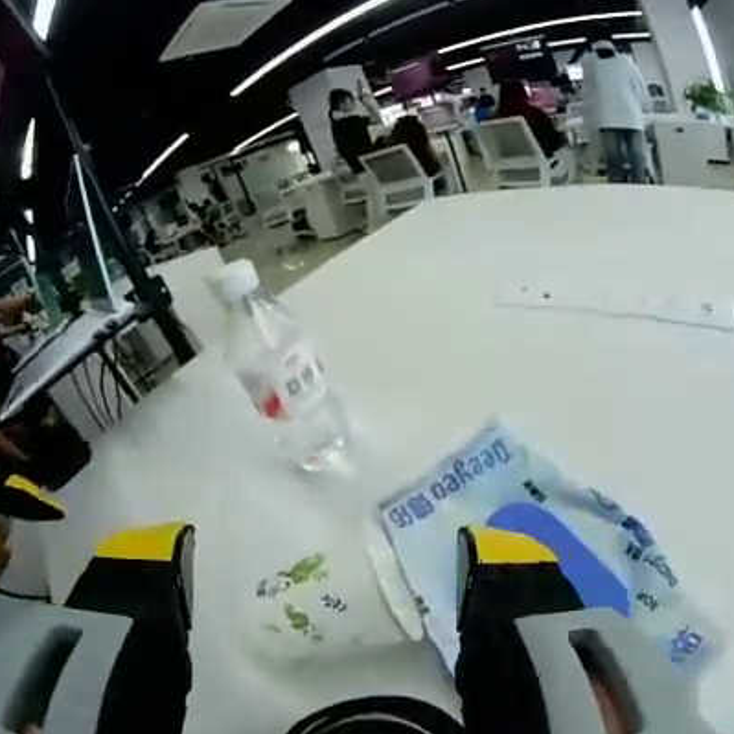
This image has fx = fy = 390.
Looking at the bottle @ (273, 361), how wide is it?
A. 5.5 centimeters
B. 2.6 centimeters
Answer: A
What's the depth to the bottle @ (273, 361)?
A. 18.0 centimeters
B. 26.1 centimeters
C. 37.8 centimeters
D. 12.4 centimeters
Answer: B
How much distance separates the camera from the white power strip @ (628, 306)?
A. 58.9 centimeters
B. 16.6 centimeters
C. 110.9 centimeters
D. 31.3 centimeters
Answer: D
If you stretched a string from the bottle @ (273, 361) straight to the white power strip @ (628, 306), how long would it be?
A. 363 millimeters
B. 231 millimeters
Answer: A
